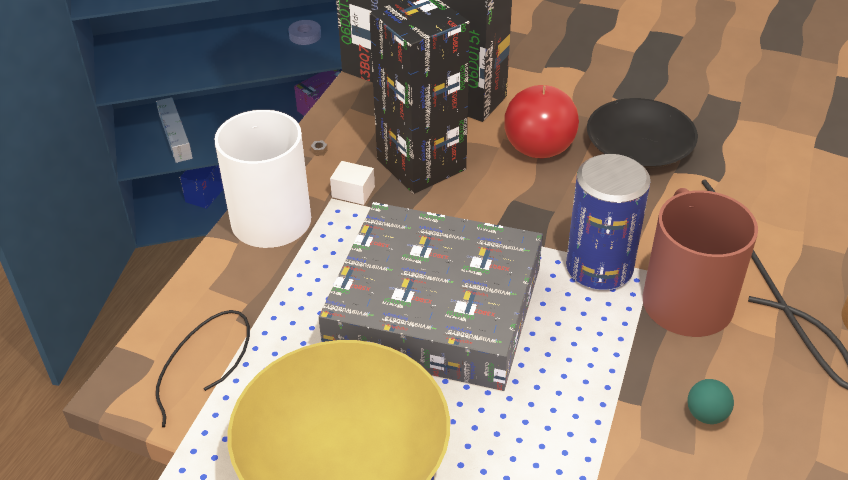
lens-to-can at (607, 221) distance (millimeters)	921
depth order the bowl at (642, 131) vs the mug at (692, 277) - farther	bowl
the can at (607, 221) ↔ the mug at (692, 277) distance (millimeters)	89
